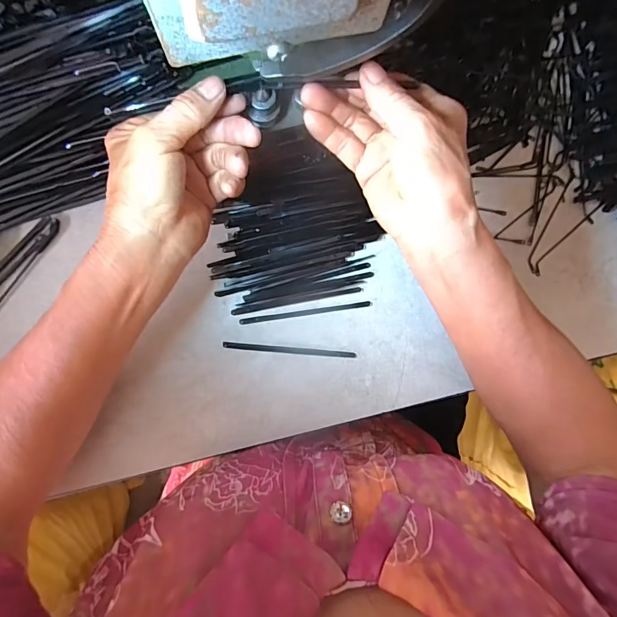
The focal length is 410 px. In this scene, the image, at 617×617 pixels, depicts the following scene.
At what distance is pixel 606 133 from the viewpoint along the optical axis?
1.089 ft

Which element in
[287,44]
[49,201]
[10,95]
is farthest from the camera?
[49,201]

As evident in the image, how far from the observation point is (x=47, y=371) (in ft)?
0.736

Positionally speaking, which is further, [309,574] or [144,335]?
[144,335]

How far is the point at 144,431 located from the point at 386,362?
0.191 metres

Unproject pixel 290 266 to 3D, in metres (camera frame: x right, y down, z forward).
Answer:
(-0.014, -0.032, 0.314)

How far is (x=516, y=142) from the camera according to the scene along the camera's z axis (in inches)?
13.09

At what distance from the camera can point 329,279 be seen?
1.042 feet

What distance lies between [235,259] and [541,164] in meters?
0.258

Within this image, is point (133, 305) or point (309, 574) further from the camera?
point (133, 305)

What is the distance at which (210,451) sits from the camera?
305 mm

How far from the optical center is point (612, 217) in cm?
33.6

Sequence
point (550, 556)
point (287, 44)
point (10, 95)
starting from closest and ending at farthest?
point (287, 44), point (550, 556), point (10, 95)

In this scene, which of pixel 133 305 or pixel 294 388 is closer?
pixel 133 305

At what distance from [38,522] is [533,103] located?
1.050 meters

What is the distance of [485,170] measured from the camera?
33.3cm

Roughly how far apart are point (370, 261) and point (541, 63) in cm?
21.4

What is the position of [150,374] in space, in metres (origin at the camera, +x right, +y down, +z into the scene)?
(-0.119, 0.050, 0.307)

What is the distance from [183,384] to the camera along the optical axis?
1.013 feet

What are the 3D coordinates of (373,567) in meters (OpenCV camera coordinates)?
(0.031, 0.123, 0.194)

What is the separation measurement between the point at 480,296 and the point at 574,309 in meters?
0.138

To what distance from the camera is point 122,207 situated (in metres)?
0.218

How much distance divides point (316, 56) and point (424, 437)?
0.423m
